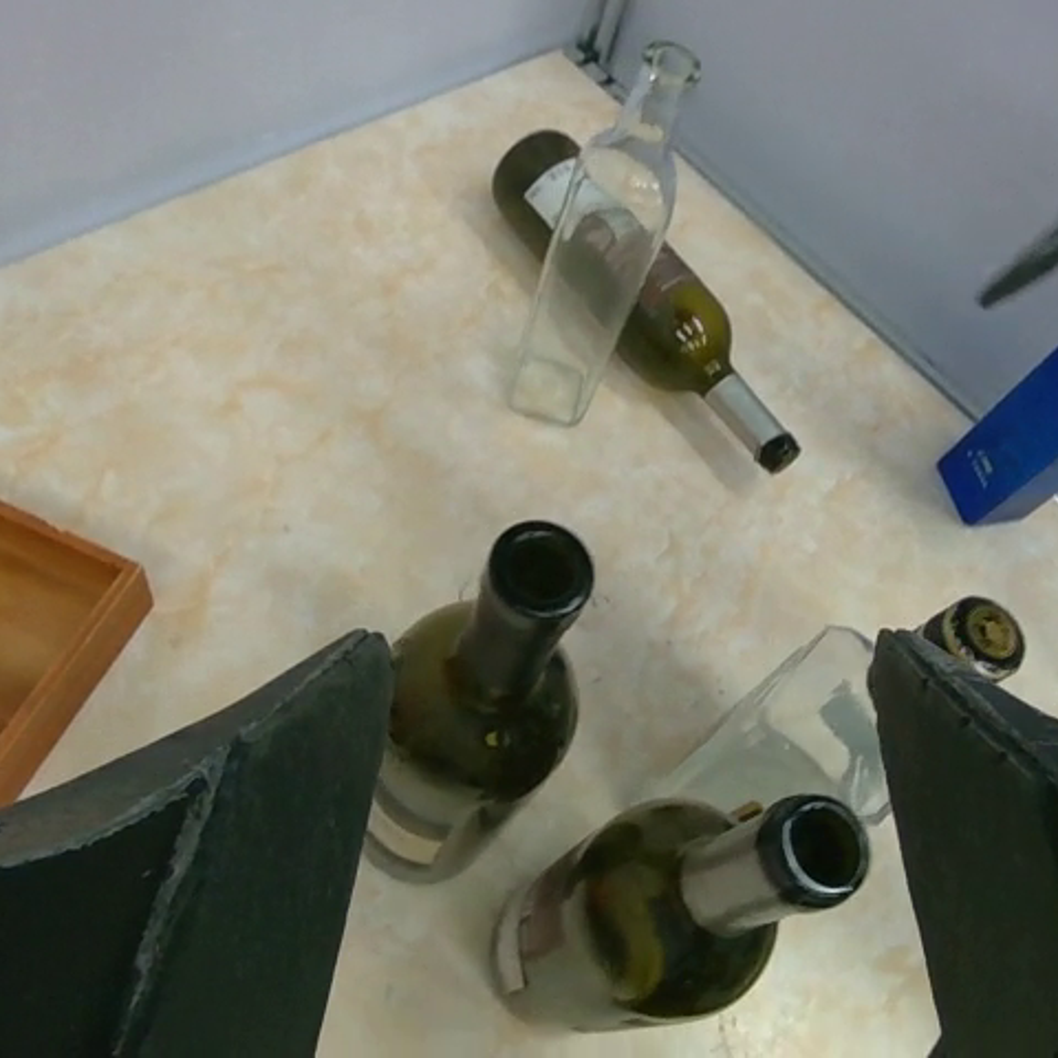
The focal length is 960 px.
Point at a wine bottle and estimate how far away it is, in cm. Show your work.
Location: (635, 935)
Opposite edges: (611, 819), (744, 992)
Size in pixels = √((744 - 611)² + (992 - 819)²) = 218 px
Actual size ≈ 7.1 cm
Distance from the camera = focal length · actual size / size in pixels = 960 · 7.1 / 218 = 31.3 cm
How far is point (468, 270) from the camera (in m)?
0.686
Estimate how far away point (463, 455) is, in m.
0.610
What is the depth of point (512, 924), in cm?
41.7
